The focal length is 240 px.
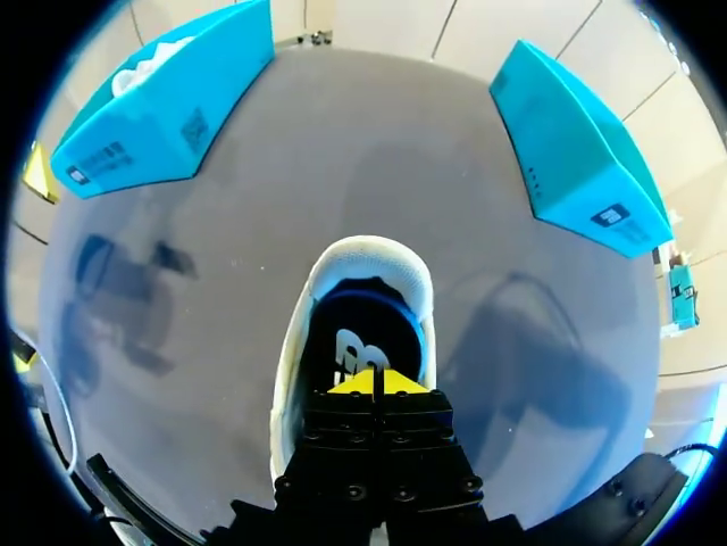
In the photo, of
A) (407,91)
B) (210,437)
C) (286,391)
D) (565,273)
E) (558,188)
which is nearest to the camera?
(286,391)

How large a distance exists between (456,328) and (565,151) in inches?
9.31

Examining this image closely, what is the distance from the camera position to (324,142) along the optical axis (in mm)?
223

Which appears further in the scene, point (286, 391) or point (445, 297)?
point (445, 297)

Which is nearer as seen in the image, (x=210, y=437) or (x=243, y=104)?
(x=210, y=437)

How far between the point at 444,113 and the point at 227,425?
0.439 meters

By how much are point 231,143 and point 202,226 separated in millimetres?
109

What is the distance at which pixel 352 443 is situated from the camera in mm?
62

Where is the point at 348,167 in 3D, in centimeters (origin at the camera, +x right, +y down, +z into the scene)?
(-3.2, -11.2, 22.0)

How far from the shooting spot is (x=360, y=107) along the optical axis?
0.800 ft

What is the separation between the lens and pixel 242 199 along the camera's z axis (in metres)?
0.195

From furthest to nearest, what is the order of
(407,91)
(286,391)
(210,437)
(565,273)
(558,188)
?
(407,91)
(565,273)
(558,188)
(210,437)
(286,391)

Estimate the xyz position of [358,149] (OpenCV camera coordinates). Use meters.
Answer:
(-0.023, -0.138, 0.227)

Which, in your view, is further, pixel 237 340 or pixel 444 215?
pixel 444 215

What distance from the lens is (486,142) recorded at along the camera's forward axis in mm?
266

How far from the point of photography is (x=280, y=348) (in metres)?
0.174

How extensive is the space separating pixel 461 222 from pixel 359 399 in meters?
0.201

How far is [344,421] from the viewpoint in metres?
0.070

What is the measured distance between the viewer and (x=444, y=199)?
0.753 feet

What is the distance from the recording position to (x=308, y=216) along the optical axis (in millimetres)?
202

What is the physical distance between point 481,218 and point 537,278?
0.315ft

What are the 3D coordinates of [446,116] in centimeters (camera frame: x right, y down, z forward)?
(9.3, -22.5, 26.5)

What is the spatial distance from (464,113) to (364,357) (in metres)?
0.354
